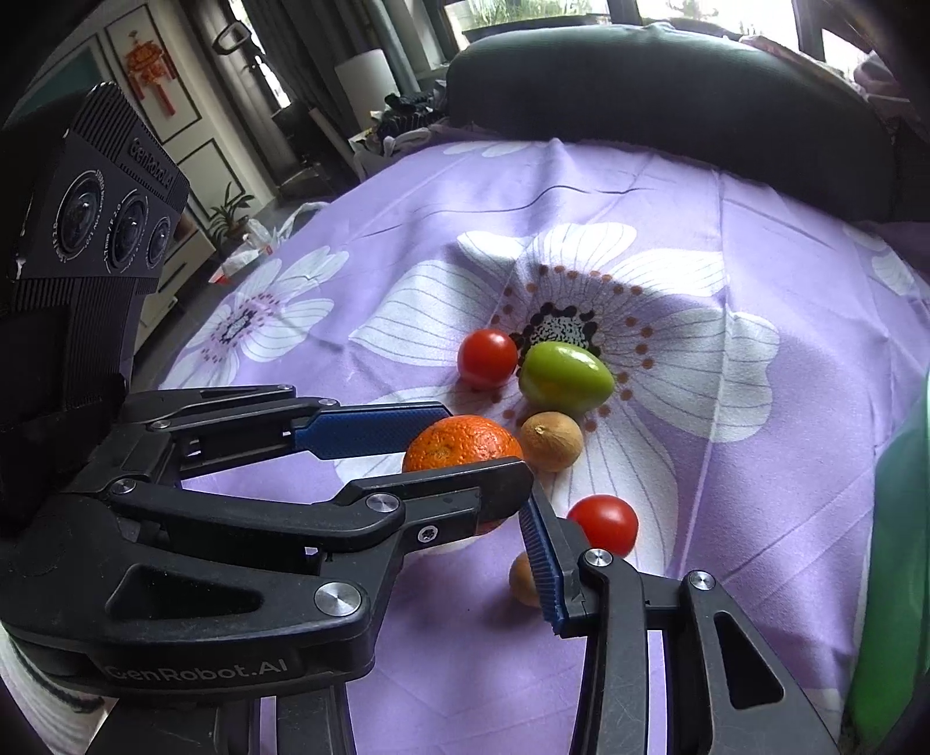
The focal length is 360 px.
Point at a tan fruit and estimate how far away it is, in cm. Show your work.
Pixel: (550, 436)
Opposite edges: (541, 412), (562, 469)
Apparent span = √((562 - 541)² + (469 - 412)²) = 61 px
Real span ≈ 2.6 cm
Depth = focal length · real span / apparent span = 360 · 2.6 / 61 = 15.3 cm
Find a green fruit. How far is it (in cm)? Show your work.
Pixel: (563, 378)
Opposite edges: (521, 370), (613, 387)
Apparent span = √((613 - 521)² + (387 - 370)²) = 94 px
Real span ≈ 4.3 cm
Depth = focal length · real span / apparent span = 360 · 4.3 / 94 = 16.5 cm
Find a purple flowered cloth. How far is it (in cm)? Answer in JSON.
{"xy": [760, 334], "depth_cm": 12.7}
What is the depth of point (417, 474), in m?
0.081
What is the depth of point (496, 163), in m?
0.375
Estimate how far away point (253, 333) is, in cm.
28.2
